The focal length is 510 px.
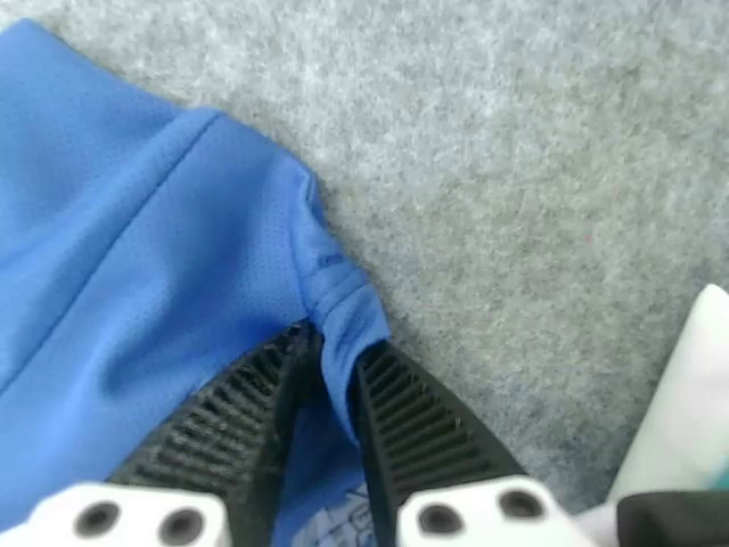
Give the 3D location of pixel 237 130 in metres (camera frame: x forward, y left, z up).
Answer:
(0.121, 0.032, 0.034)

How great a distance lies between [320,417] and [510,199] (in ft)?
0.24

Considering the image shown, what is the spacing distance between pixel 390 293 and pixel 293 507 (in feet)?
0.20

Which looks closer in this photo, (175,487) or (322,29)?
(175,487)

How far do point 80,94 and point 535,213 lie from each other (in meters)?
0.11

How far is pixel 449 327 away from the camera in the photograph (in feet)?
0.44

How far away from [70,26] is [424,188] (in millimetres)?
91

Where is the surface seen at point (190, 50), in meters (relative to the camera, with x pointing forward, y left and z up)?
(0.121, 0.043, 0.053)

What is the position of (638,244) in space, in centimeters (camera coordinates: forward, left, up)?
(12.9, -6.6, 0.7)

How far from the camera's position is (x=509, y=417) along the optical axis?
0.14 meters

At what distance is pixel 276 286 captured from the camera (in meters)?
0.13

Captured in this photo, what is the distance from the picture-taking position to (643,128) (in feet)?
0.41

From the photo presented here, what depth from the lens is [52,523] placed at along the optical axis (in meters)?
0.07

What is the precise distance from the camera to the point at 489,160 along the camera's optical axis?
4.99 inches

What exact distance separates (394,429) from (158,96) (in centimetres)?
9.3

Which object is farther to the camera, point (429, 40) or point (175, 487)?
point (429, 40)

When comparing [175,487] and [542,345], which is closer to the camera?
[175,487]

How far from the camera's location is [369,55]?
0.12 m

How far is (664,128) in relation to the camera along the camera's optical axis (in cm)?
12.4

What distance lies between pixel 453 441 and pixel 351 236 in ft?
0.19

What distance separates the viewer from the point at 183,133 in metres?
0.12
